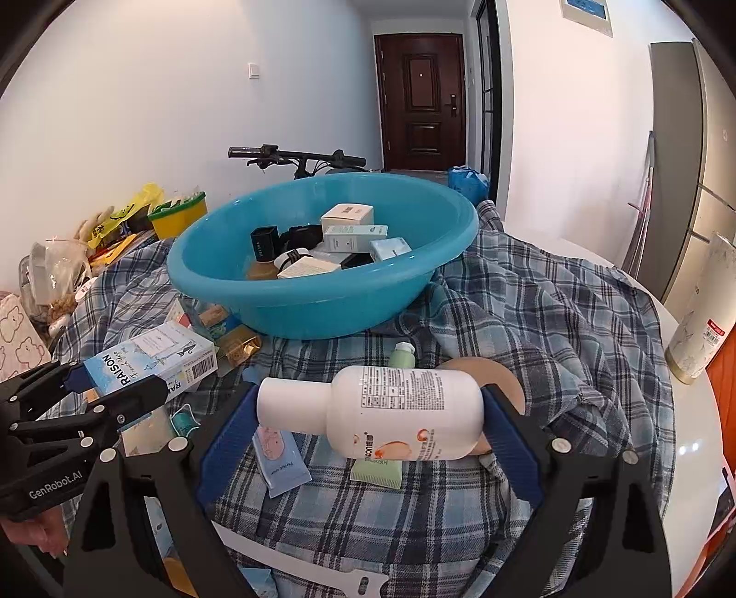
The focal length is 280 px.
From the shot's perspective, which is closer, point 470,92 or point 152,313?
point 152,313

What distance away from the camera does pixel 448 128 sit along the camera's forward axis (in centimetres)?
325.4

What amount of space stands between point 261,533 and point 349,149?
287.1 cm

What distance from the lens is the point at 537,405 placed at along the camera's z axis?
0.556 feet

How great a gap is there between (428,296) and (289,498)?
0.22m

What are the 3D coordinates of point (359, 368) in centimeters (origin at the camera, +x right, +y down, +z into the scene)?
(-0.3, 2.4, 10.8)

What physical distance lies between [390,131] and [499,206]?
276.5 centimetres

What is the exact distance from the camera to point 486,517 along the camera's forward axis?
0.13 metres

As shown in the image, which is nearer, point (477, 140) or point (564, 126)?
point (564, 126)

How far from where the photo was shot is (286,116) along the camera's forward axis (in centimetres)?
134.8

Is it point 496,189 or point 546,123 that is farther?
point 496,189

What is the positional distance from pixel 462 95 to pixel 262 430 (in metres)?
4.23

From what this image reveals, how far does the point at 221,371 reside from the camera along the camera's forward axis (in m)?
0.23

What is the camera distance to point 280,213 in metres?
0.42

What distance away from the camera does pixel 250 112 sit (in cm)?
105.3

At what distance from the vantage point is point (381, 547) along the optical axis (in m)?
0.12

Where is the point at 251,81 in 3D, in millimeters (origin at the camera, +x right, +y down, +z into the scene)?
(-563, -1109, 971)

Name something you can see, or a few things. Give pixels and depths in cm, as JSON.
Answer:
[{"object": "white bottle", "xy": [391, 410], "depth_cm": 9.4}, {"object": "green tube", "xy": [382, 469], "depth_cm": 16.0}]
